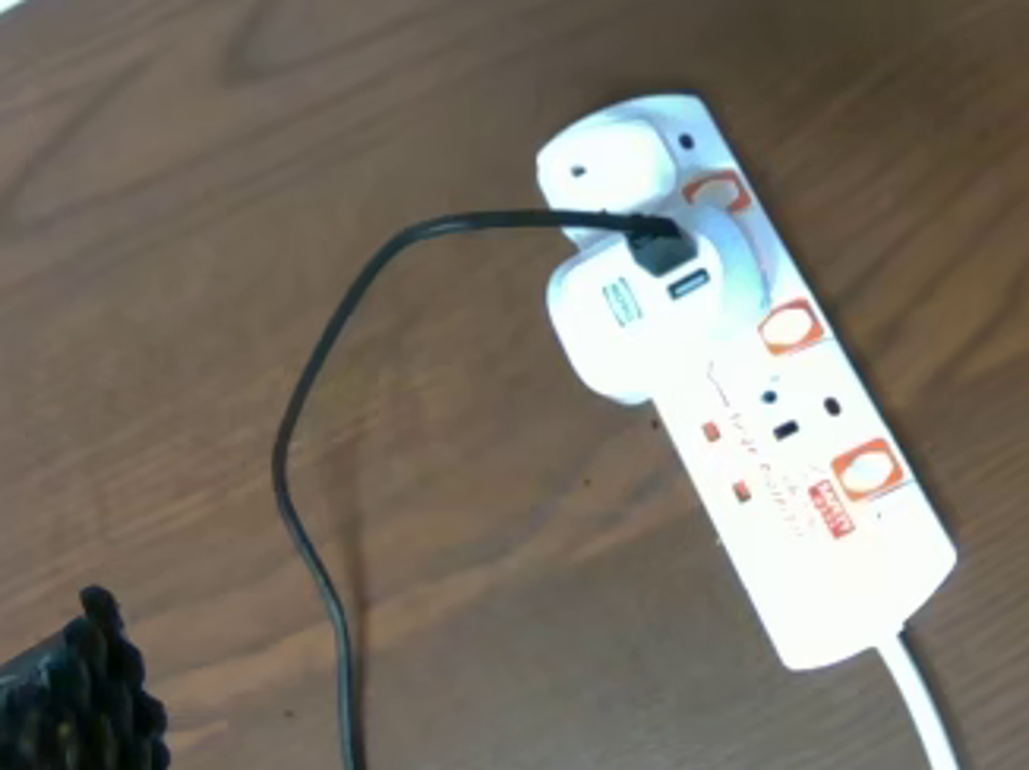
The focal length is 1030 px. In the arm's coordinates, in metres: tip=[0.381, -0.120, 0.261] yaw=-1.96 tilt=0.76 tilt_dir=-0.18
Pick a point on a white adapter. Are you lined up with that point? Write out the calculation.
White adapter: pixel (689, 323)
Spot straight below the gripper: (776, 638)
Gap right in the picture ≈ -0.021 m
Gap up in the picture ≈ 0.094 m
Picture right, in the arm's axes = (cos(yaw), sin(yaw)) = (cos(-1.96), sin(-1.96)) = (-0.379, -0.925)
Picture up, in the arm's axes = (-sin(yaw), cos(yaw)) = (0.925, -0.379)
Move = gap right × picture right + gap up × picture up = -0.021 × (-0.379, -0.925) + 0.094 × (0.925, -0.379) = (0.095, -0.016) m
Target = tip + move = (0.381, -0.120) + (0.095, -0.016) = (0.476, -0.136) m
Distance to move = √(0.095² + (-0.016)²) = 0.096 m
Lined up (within 0.02 m)? 0.096 ≥ 0.02, so no
